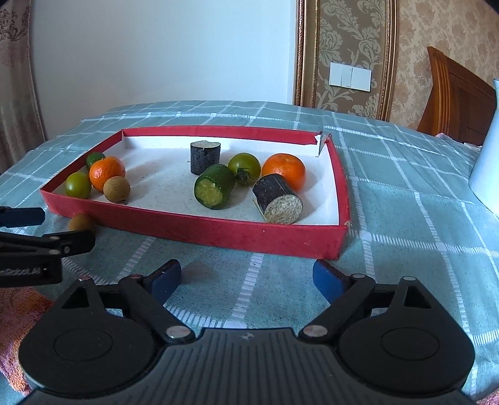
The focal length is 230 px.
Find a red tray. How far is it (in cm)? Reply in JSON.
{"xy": [144, 154], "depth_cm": 32.2}
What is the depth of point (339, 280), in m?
0.101
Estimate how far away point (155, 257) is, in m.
0.170
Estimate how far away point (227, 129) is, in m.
0.313
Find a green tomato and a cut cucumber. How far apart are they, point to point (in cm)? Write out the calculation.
Green tomato: at (78, 186), depth ≈ 20.9 cm
Cut cucumber: at (214, 186), depth ≈ 20.4 cm
Difference in the image plane ≈ 15.8 cm
Depth difference = 20.9 - 20.4 = 0.5 cm
Total distance = √(difference in the image plane² + depth difference²) = √(15.8² + 0.5²) = 15.8 cm
